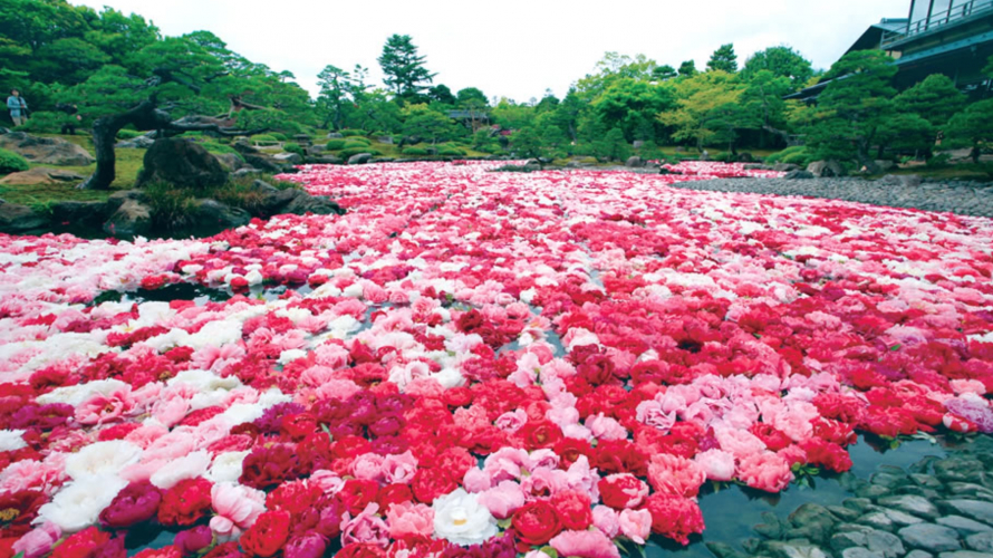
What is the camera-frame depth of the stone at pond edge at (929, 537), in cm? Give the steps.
Opposite edges: (898, 533), (959, 541)
Actual span across the view ≈ 22.9 cm
Span in pixels = √((959 - 898)² + (541 - 533)²) = 62 px
Focal length ≈ 450 px
Depth = focal length × actual span / span in pixels = 450 × 22.9 / 62 = 166.2 cm
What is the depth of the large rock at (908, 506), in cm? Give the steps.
Opposite edges: (879, 498), (939, 516)
Actual span across the view ≈ 26.0 cm
Span in pixels = √((939 - 879)² + (516 - 498)²) = 63 px
Depth = focal length × actual span / span in pixels = 450 × 26.0 / 63 = 185.7 cm
